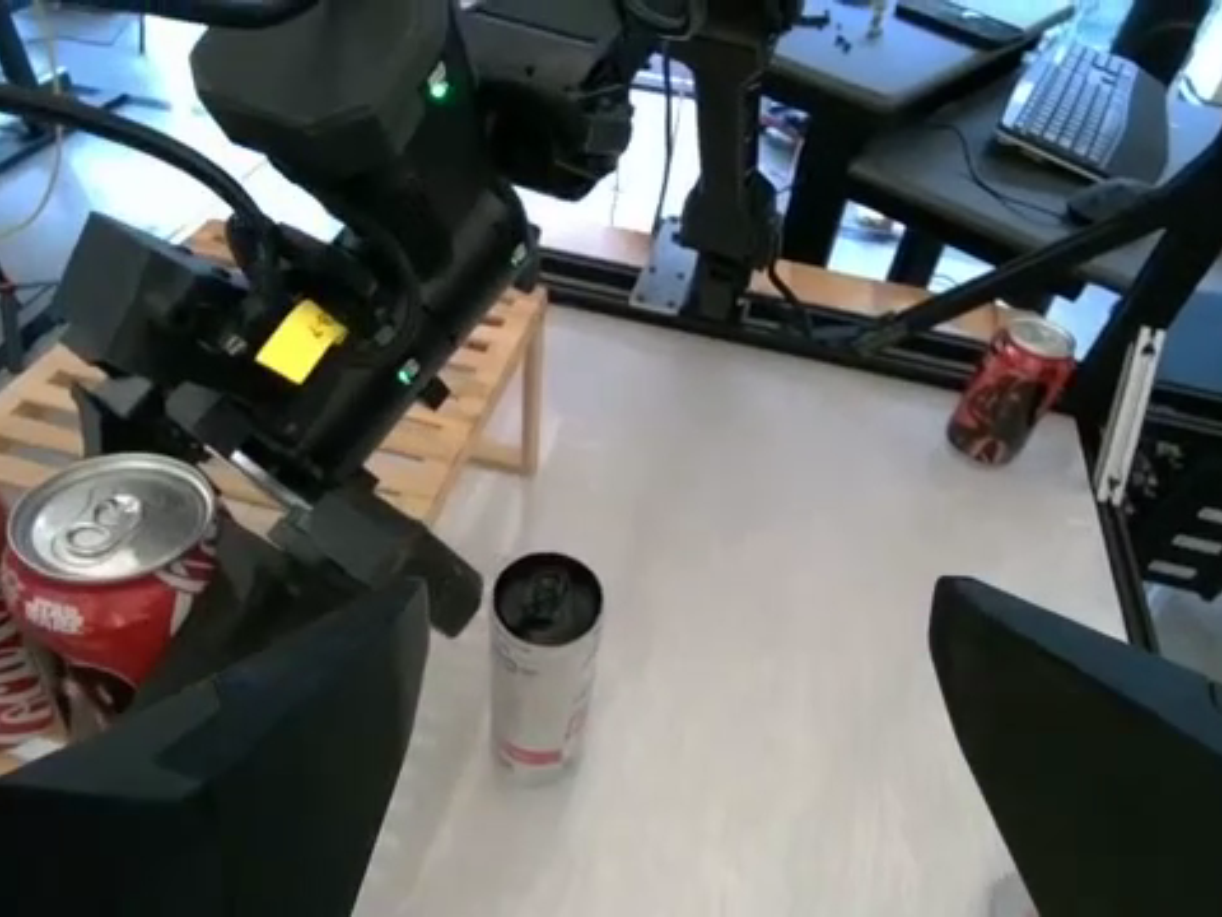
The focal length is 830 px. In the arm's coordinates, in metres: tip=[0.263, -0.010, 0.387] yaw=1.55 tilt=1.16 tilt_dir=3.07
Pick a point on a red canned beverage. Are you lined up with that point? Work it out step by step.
Red canned beverage: pixel (110, 531)
Where the gripper would land if it went straight down: below the picture
Error right in the picture ~ -0.141 m
Error up in the picture ~ 0.093 m
Picture right, in the arm's axes = (cos(yaw), sin(yaw)) = (cos(1.55), sin(1.55)) = (0.021, 1.000)
Picture up, in the arm's axes = (-sin(yaw), cos(yaw)) = (-1.000, 0.021)
Move = error right * picture right + error up * picture up = -0.141 * (0.021, 1.000) + 0.093 * (-1.000, 0.021) = (-0.096, -0.139) m
New position = tip + move = (0.263, -0.010) + (-0.096, -0.139) = (0.167, -0.149) m
Length of the move = sqrt((-0.096)**2 + (-0.139)**2) = 0.169 m
Lined up (within 0.02 m)? 0.169 >= 0.02, so no
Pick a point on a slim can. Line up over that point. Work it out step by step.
Slim can: pixel (546, 594)
Where the gripper would land if it went straight down: below the picture
Error right in the picture ~ -0.010 m
Error up in the picture ~ 0.184 m
Picture right, in the arm's axes = (cos(yaw), sin(yaw)) = (cos(1.55), sin(1.55)) = (0.021, 1.000)
Picture up, in the arm's axes = (-sin(yaw), cos(yaw)) = (-1.000, 0.021)
Move = error right * picture right + error up * picture up = -0.010 * (0.021, 1.000) + 0.184 * (-1.000, 0.021) = (-0.184, -0.006) m
New position = tip + move = (0.263, -0.010) + (-0.184, -0.006) = (0.079, -0.016) m
Length of the move = sqrt((-0.184)**2 + (-0.006)**2) = 0.184 m
Lined up already (within 0.02 m)? 0.184 >= 0.02, so no
